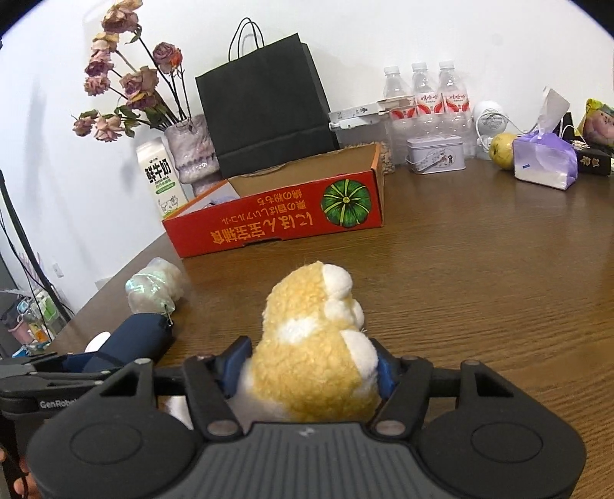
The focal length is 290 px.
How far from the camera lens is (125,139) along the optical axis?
699 mm

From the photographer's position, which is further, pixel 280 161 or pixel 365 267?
pixel 280 161

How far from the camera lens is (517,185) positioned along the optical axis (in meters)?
0.34

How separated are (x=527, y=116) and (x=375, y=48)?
396 millimetres

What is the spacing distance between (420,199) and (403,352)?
284 mm

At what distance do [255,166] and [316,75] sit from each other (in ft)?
0.78

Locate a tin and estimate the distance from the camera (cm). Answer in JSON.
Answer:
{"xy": [436, 156], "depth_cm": 46.0}

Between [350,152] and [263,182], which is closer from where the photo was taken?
[350,152]

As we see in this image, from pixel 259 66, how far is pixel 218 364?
1.886 feet

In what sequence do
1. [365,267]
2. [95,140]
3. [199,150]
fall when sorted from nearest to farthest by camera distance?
[365,267], [199,150], [95,140]

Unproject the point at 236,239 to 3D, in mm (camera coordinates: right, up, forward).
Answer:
(-102, 53, 394)

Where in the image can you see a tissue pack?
(545, 161)

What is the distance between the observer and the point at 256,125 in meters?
0.52

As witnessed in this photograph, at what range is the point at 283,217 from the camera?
1.165 feet

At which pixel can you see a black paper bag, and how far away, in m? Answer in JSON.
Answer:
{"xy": [264, 103], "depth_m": 0.493}

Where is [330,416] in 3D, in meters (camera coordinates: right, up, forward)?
(0.008, -0.050, 0.093)

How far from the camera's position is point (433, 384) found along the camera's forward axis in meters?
0.09

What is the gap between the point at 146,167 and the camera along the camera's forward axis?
557 millimetres

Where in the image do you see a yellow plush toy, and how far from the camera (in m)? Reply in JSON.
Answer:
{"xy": [314, 346], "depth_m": 0.104}

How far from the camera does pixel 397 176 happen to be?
0.51 meters

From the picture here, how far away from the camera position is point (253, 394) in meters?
0.10
